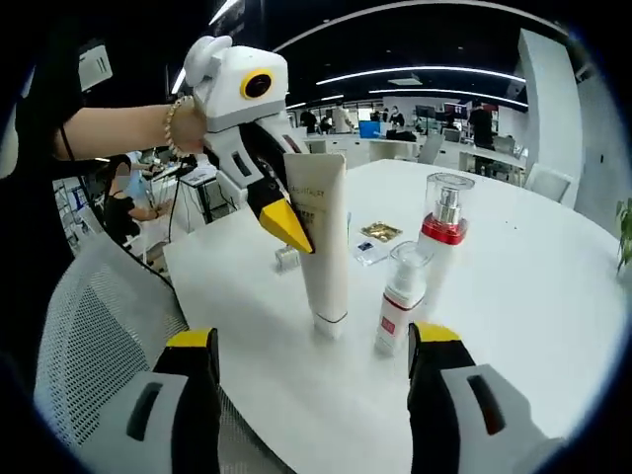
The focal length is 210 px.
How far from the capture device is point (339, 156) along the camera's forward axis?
121 mm

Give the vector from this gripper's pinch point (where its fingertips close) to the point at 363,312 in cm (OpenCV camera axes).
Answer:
(5.1, 3.8, 11.5)

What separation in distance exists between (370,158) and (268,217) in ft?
8.983

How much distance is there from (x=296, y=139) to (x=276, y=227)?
90 millimetres

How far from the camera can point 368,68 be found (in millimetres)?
3644

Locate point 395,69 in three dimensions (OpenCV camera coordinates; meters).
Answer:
(1.921, -3.930, 3.427)

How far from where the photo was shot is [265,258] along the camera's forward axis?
14.75 inches

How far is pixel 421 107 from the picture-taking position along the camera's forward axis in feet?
13.487

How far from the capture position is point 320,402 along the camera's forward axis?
5.90 inches

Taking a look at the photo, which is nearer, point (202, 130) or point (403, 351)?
point (202, 130)

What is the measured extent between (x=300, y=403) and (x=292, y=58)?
16.530 feet

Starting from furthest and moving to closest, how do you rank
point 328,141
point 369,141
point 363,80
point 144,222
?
point 363,80 → point 328,141 → point 369,141 → point 144,222

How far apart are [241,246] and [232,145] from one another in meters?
0.302

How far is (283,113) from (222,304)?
0.267 m

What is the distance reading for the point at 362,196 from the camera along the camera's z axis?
23.49 inches

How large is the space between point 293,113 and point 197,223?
4.669 m

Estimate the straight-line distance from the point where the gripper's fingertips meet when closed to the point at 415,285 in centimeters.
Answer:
6.5

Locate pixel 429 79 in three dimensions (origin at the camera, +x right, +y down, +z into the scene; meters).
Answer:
(3.090, -4.220, 3.728)

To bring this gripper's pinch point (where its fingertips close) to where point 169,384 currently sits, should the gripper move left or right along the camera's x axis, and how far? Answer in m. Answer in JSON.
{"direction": "left", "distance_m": 0.065}

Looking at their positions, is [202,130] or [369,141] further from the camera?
[369,141]

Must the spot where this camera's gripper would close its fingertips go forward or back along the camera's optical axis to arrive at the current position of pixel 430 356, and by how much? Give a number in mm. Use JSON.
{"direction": "back", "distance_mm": 59}

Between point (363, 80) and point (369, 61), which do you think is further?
point (363, 80)

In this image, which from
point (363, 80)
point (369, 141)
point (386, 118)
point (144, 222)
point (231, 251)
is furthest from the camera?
point (386, 118)

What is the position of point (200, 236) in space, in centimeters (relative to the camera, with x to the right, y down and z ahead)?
(-29.6, -0.2, 49.4)

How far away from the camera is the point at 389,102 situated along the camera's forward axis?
4.663 metres

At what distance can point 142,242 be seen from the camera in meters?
1.145

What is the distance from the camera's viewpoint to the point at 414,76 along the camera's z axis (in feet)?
12.373
